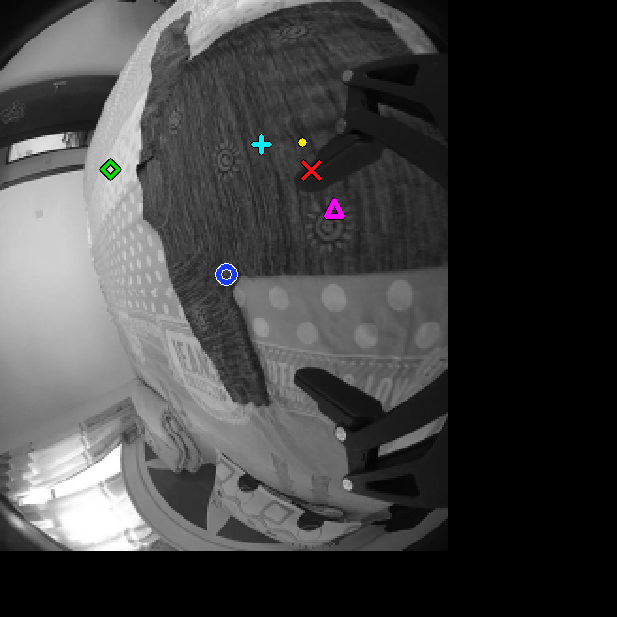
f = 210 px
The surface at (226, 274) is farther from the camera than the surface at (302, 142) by 134 mm.
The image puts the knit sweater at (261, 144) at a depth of 200 mm.
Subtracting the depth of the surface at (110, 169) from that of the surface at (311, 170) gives -469 mm.
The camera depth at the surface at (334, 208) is 175 mm.
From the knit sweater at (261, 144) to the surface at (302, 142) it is 51 mm.
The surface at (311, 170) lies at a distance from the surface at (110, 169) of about 738 mm.
